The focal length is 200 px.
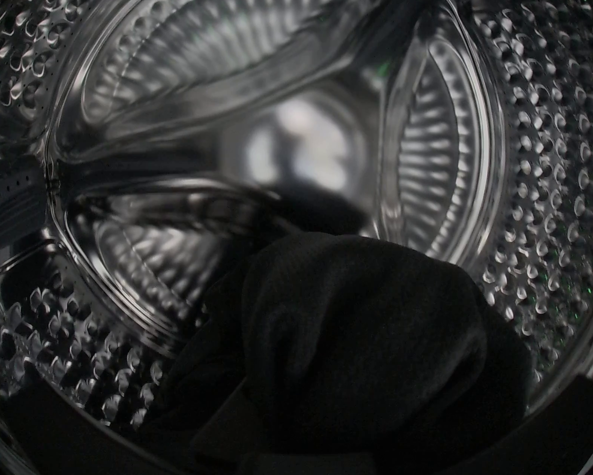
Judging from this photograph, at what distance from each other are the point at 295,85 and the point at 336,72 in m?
0.031

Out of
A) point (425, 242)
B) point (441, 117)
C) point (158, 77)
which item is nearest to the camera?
point (158, 77)

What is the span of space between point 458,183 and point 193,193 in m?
0.270

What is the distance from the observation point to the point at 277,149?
12.5cm

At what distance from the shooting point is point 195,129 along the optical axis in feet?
0.363

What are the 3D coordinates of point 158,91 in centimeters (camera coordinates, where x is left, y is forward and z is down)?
(10.3, 10.3, -10.5)

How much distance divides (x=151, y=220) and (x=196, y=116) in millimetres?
91

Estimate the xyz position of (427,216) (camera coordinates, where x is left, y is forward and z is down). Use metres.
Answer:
(-0.146, 0.190, -0.022)

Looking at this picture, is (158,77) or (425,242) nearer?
(158,77)

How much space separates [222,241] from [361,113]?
0.145 m

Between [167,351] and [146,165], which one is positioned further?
[167,351]

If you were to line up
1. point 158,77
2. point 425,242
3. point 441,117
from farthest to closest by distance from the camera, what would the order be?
point 425,242 → point 441,117 → point 158,77

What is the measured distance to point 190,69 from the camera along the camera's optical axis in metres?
0.100

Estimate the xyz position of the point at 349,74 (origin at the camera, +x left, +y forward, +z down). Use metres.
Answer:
(-0.035, 0.105, -0.111)

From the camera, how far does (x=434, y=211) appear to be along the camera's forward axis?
19.0 centimetres

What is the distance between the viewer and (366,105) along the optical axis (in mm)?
117

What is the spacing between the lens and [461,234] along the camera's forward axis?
7.92 inches

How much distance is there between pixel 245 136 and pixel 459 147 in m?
0.225

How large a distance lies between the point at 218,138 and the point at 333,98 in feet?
0.268

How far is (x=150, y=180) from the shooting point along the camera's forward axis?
0.125m

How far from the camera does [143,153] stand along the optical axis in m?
0.116

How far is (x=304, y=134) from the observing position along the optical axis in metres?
0.122

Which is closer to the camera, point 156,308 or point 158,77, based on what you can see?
point 158,77
